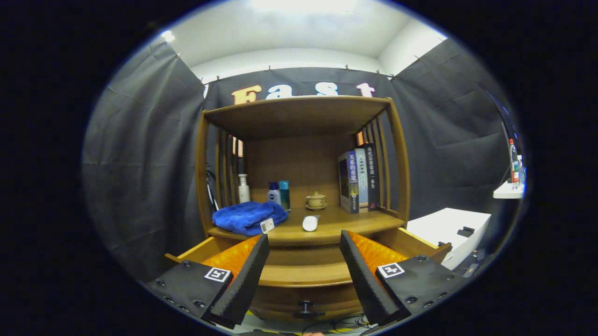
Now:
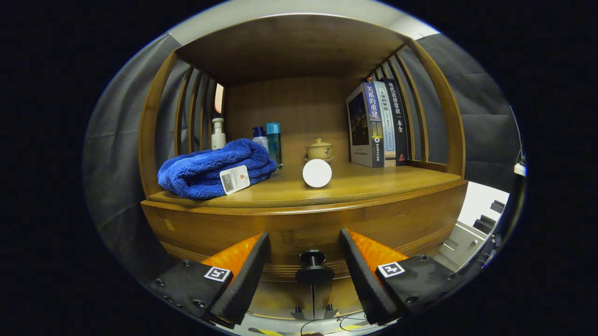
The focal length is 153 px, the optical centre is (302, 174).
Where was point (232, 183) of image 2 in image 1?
[266, 227]
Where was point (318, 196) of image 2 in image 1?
[311, 235]
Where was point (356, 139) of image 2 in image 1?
[343, 191]
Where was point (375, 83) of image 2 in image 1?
[357, 150]
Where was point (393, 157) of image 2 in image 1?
[366, 206]
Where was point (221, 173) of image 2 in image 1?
[261, 223]
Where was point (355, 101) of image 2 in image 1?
[343, 163]
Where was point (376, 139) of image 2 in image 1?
[353, 195]
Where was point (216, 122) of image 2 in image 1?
[241, 177]
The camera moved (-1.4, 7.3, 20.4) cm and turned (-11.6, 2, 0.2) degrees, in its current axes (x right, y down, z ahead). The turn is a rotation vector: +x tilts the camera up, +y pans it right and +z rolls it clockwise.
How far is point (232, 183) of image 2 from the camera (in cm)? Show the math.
Match in image 1: (266, 227)
Lens distortion: too large to triangulate
Depth by eye ≈ 19.9 cm
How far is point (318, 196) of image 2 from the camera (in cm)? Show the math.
Match in image 1: (311, 235)
Lens distortion: too large to triangulate
Depth by eye ≈ 17.0 cm
